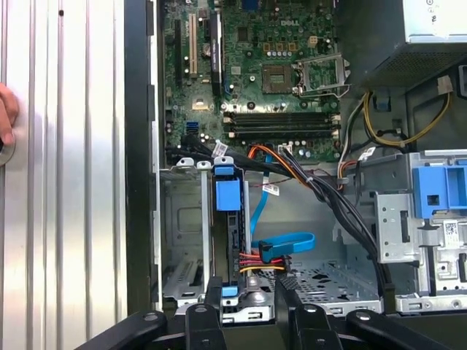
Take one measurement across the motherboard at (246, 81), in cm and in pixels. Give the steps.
Actual size ≈ 24.4 cm
Endpoints: (165, 81), (342, 81)
Size in the image = 342 − 165 = 177 px
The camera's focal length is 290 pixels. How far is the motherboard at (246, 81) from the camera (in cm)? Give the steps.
Depth = focal length × actual size ÷ size in the image = 290 × 24.4 ÷ 177 = 40.0 cm
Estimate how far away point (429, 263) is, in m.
0.258
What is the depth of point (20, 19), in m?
0.422
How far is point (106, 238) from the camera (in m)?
0.404
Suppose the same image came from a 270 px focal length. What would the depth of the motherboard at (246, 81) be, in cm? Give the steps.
Depth = focal length × actual size ÷ size in the image = 270 × 24.4 ÷ 177 = 37.2 cm
